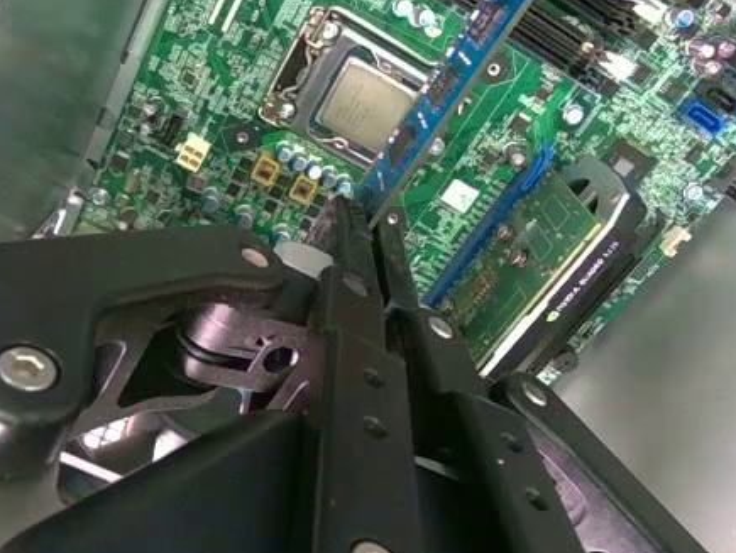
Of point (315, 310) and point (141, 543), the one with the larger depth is point (315, 310).
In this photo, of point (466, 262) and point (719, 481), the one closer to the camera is point (719, 481).
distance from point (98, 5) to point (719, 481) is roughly 10.1in
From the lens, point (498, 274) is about 10.7in away.
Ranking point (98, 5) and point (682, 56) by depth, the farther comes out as point (682, 56).
